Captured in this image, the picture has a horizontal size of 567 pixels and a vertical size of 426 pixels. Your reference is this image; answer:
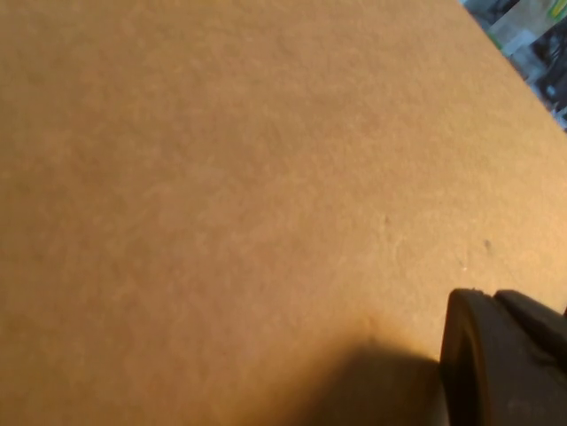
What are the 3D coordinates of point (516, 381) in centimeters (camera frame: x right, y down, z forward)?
(3.4, 2.4, 8.1)

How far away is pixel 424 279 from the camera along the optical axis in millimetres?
135

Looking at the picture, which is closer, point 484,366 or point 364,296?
point 484,366

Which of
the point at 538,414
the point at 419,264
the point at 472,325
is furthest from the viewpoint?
the point at 419,264

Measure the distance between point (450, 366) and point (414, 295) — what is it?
0.023 m

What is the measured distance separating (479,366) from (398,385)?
0.031 meters

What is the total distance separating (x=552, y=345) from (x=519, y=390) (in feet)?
0.058

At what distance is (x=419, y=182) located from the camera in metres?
0.153

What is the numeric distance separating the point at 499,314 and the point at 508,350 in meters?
0.015

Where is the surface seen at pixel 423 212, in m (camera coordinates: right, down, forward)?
(0.038, -0.002, 0.147)

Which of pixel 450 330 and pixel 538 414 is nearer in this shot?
pixel 538 414

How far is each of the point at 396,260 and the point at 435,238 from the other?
0.062 feet

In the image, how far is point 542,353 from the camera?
9.0cm

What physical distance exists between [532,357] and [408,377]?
3.4 cm

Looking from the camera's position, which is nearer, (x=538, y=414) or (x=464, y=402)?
(x=538, y=414)

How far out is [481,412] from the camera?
0.081 meters

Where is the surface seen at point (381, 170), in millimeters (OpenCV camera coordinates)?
(26, -13, 146)

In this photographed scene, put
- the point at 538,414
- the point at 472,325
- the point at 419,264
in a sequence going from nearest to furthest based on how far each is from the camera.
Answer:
the point at 538,414 → the point at 472,325 → the point at 419,264

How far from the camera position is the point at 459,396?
0.105 m

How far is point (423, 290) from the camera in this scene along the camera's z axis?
133 millimetres

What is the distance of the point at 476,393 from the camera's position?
90 millimetres

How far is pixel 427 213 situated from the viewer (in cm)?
14.8

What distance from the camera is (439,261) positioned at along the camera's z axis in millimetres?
142
